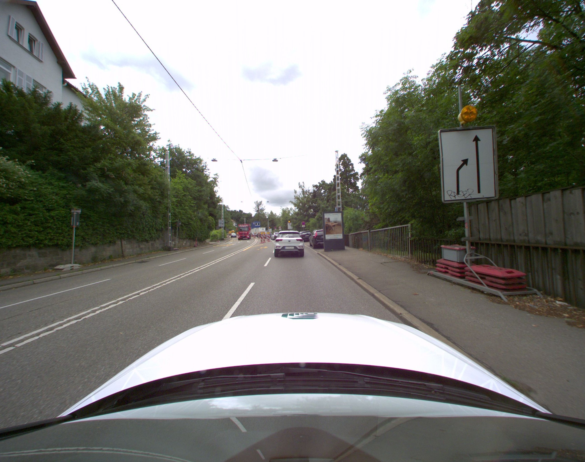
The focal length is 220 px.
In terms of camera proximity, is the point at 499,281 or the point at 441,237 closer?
the point at 499,281

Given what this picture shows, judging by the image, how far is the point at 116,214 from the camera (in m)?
13.9

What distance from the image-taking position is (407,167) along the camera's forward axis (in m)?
6.33

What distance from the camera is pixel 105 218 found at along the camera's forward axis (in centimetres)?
1307

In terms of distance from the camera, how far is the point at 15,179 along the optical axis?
8505 mm

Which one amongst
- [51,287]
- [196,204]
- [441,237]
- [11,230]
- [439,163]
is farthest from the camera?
[196,204]

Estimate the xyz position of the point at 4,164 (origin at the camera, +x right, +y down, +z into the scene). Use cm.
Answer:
(-1073, -235, 805)

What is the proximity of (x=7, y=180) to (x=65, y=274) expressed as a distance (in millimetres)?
4102

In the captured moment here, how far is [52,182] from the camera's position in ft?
34.6

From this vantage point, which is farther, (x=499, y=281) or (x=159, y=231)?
(x=159, y=231)

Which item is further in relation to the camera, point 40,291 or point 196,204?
point 196,204

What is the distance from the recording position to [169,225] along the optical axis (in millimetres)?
21328

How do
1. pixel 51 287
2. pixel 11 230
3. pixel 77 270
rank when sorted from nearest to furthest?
pixel 51 287 → pixel 11 230 → pixel 77 270

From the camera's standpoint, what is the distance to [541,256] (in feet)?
13.2

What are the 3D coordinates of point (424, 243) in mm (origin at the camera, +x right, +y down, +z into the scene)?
(4447, 465, 7625)

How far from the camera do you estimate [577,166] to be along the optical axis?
25.0ft

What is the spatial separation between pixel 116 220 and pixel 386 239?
53.4ft

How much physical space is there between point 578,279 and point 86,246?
18279 mm

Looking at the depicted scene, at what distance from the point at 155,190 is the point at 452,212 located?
72.4 feet

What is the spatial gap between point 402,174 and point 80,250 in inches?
630

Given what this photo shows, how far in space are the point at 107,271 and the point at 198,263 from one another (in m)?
4.23

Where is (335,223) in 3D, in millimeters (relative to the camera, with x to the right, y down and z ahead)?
(2611, -399, 14787)

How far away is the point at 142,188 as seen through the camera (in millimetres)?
14495
